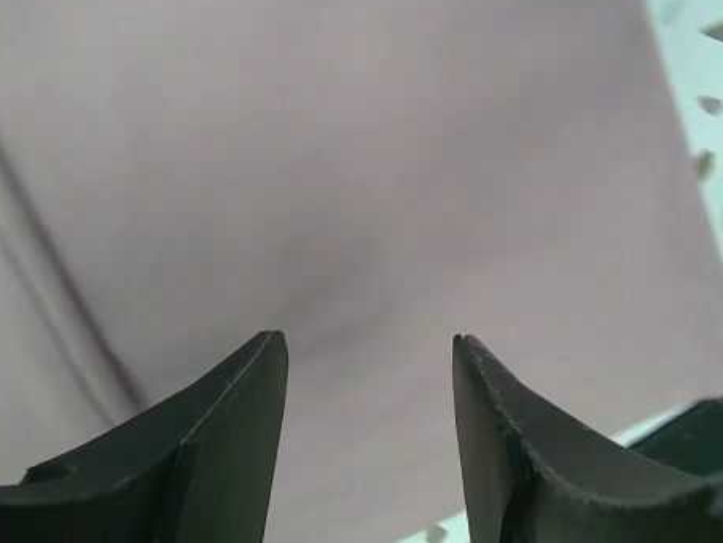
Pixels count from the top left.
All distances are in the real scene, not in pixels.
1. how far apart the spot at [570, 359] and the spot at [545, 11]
About 4.9 in.
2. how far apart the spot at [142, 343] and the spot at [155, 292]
About 0.7 in.
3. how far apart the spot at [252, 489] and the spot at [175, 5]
About 5.1 in.
